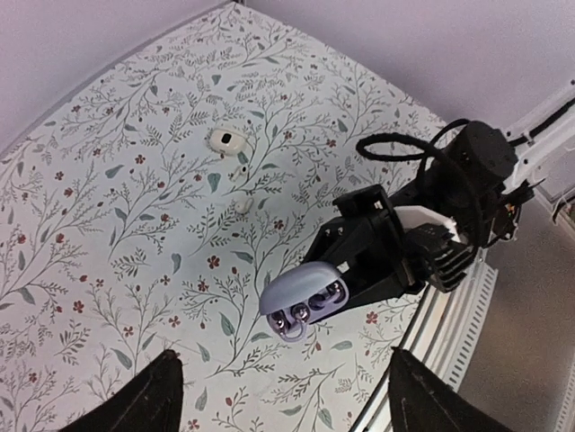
Query: need distance the surface at <181, 194> to the surface at <461, 183>
In millimetres, please.
Result: approximately 355 millimeters
Query: Estimate the distance that separates the surface at <377, 214> and the surface at <30, 341>. In millimetres, please.
Result: approximately 454 millimeters
Query: Has the surface at <181, 194> got more than 810 millimeters of space between it and the camera? Write 1 for yes and 0 for no.
Result: 0
Query: As seen in the photo, which lies farther from the camera: the surface at <131, 84> or the surface at <377, 214>?
Result: the surface at <131, 84>
Query: What's the distance from my viewpoint to the surface at <288, 144> (millimetres)?
Result: approximately 494 millimeters
Query: So how far away from us is the surface at <30, 341> in this picture (millimetres)?
Result: approximately 289 millimeters
